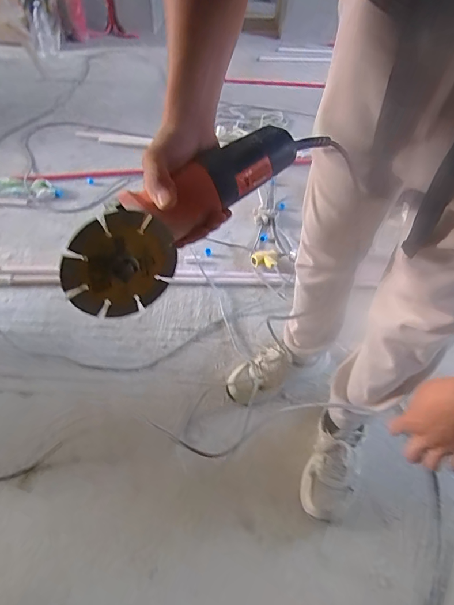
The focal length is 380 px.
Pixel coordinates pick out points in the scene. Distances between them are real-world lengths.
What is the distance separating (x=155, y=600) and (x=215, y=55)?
882 millimetres

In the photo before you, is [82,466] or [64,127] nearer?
[82,466]

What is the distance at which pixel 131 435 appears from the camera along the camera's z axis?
908 millimetres

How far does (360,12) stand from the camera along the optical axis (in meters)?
0.492

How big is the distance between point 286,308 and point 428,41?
0.846 meters

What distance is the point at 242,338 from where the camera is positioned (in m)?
1.127

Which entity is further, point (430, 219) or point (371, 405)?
point (371, 405)

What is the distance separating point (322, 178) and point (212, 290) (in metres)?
0.675

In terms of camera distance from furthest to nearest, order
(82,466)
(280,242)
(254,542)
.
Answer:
(280,242) → (82,466) → (254,542)

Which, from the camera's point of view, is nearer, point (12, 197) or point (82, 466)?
point (82, 466)

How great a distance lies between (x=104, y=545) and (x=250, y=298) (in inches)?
29.69

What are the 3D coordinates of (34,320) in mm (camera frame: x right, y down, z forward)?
(-583, 53, 1162)

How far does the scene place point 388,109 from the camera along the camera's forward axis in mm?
494

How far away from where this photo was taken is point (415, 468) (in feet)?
2.880

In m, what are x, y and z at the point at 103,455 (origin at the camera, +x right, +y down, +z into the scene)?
(-0.284, 0.351, 0.882)

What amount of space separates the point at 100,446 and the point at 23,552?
0.767 ft

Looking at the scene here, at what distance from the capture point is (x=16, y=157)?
1781 millimetres

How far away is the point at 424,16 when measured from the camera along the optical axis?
427mm

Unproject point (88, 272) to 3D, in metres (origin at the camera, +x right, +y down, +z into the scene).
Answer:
(-0.125, -0.027, 0.345)

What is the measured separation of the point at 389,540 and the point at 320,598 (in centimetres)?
18.6

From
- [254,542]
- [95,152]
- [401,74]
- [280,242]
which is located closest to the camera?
[401,74]

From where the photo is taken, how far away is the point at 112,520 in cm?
79.9

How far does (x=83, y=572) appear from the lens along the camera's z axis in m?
0.738
